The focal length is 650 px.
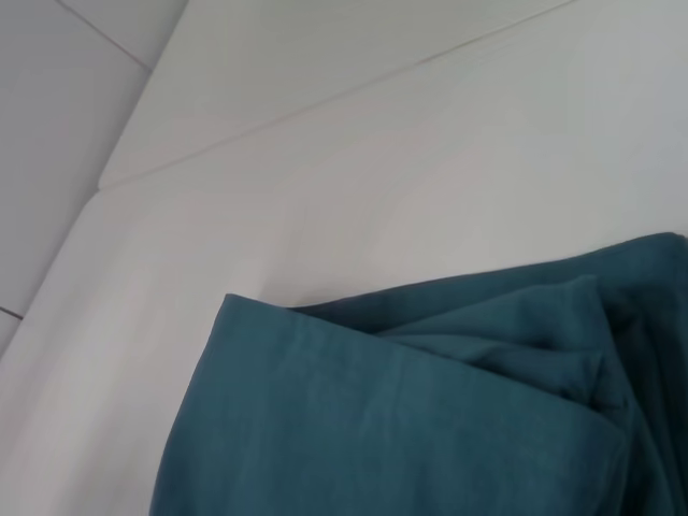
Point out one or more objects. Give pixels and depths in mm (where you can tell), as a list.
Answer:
- shirt (430, 409)
- worktop (324, 173): 462 mm

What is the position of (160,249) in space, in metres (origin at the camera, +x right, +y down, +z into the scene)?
(-0.174, -0.011, 0.602)

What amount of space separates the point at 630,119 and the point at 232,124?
1.368ft

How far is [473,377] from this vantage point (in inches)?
8.71

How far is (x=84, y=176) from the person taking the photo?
863mm

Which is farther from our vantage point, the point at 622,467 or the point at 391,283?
the point at 391,283

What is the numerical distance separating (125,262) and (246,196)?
188mm

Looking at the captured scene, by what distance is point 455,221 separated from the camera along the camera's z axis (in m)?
0.34

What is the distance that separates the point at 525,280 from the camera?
28.9 cm

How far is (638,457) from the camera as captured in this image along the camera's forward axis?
0.21m

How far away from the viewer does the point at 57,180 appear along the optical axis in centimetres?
84.0

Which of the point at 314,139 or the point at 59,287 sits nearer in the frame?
the point at 314,139

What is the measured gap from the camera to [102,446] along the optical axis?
19.32 inches

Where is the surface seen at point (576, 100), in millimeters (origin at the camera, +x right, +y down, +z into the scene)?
(113, -80, 326)

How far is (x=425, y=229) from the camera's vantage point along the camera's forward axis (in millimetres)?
356

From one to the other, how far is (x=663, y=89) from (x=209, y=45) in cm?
63.1

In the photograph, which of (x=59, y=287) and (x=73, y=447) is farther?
(x=59, y=287)

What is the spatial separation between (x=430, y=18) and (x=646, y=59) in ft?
0.64
